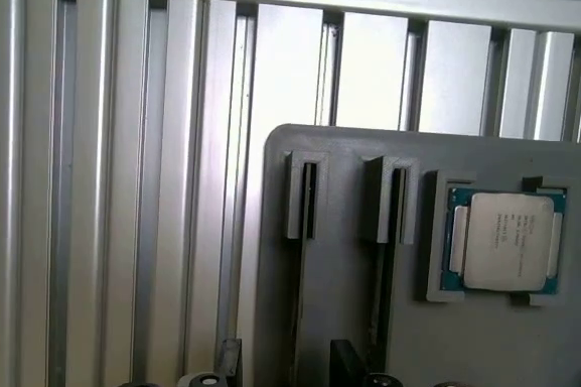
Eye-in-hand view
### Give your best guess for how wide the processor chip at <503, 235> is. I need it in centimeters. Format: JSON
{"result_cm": 5.1}

